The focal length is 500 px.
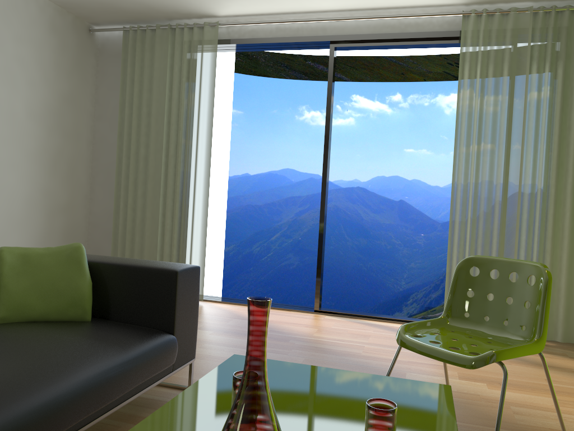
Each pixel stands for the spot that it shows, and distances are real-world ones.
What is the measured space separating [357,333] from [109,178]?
2929 millimetres

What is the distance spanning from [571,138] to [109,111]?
4179mm

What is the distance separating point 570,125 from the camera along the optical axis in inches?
150

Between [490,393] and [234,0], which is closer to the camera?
[490,393]

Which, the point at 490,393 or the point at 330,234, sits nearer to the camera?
the point at 490,393

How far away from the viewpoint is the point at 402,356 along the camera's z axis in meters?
3.27

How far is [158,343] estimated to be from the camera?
2083 millimetres

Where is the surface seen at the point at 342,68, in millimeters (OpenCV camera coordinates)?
(1172, -3124, 10555)

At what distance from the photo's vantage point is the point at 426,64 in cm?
1017

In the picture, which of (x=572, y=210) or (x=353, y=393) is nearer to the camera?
(x=353, y=393)

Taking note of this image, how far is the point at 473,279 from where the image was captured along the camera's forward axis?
2.34m

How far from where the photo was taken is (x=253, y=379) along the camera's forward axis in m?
0.96

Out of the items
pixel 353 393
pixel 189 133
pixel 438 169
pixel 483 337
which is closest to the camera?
pixel 353 393

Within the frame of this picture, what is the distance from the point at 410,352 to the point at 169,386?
1.68m

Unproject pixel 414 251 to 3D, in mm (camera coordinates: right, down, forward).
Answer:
(2624, 732, 10229)

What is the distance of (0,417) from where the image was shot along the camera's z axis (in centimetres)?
130

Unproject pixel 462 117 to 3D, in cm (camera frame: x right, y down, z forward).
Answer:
(142, -79, 402)

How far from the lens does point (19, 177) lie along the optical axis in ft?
13.8

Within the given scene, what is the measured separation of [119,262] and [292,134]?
8.57 m

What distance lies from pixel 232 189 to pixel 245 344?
7.29 meters

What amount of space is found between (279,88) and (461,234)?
7.36 metres

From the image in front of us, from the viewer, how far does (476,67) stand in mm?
4001

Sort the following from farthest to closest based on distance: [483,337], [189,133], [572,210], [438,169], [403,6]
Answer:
1. [438,169]
2. [189,133]
3. [403,6]
4. [572,210]
5. [483,337]
